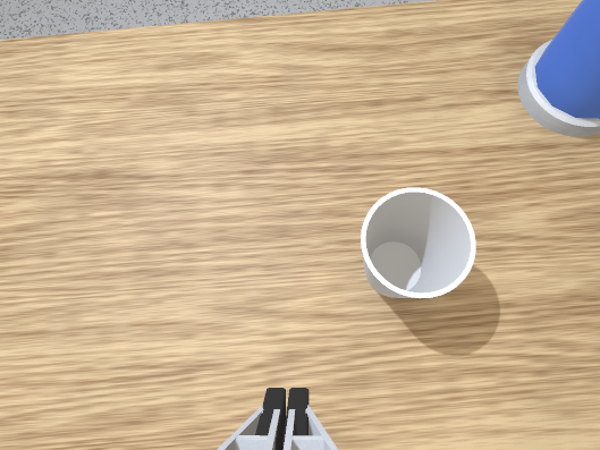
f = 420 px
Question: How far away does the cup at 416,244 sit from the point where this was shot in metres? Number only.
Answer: 0.314

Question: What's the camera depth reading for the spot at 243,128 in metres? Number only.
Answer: 0.369

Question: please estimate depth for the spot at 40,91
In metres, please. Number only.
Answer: 0.392

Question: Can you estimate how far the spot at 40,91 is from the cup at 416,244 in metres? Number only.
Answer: 0.369

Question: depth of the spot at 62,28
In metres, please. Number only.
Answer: 1.303

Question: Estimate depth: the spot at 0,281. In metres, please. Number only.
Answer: 0.343

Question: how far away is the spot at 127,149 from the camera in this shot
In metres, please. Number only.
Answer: 0.370

